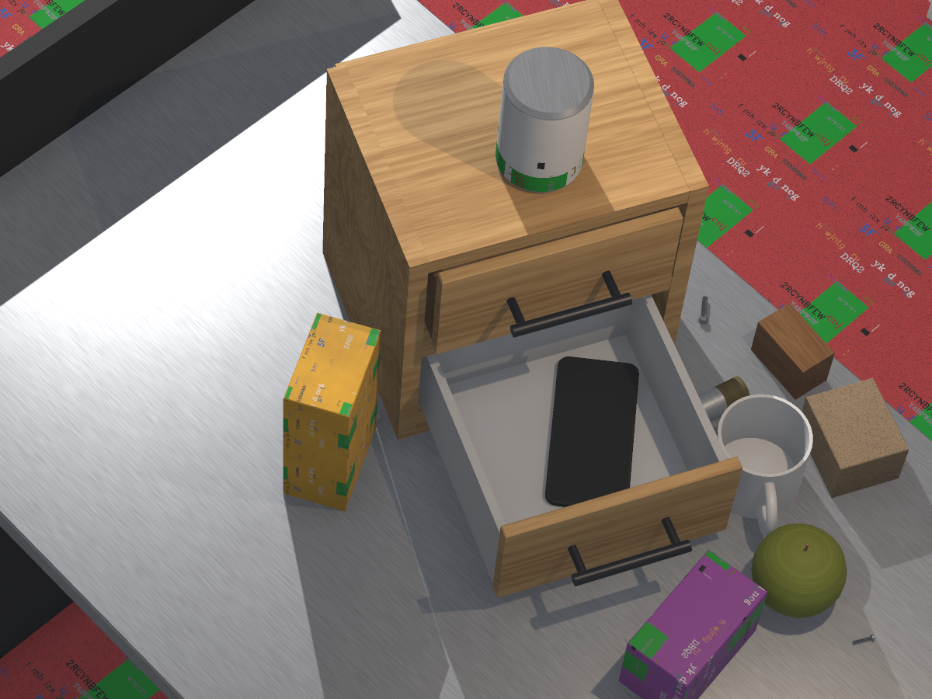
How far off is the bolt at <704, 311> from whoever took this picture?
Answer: About 2.70m.
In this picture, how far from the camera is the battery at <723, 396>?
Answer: About 2.63m.
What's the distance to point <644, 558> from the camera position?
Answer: About 2.48m.
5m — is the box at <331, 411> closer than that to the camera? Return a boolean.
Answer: True
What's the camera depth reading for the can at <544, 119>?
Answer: About 2.34m.
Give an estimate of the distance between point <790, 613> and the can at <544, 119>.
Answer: About 0.50m.
